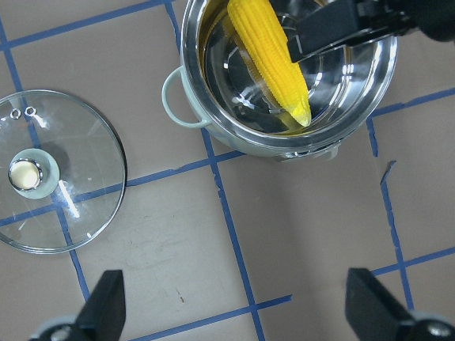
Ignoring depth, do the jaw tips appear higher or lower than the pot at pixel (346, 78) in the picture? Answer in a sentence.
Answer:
In the picture, the jaw tips appear lower than the pot at pixel (346, 78).
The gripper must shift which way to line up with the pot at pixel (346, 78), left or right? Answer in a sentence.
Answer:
For alignment with the pot at pixel (346, 78), the direction of travel is right.
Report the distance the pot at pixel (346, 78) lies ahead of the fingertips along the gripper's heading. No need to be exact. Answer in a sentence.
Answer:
The remaining forward travel before the fingers are even with the pot at pixel (346, 78) is 0.34 meters.
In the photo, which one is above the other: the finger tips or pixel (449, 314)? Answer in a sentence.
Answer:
In the photo, the finger tips are above pixel (449, 314).
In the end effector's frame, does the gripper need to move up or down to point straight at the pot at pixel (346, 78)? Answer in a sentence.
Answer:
For pointing at the pot at pixel (346, 78), the required vertical shift in gripper coordinates is up.
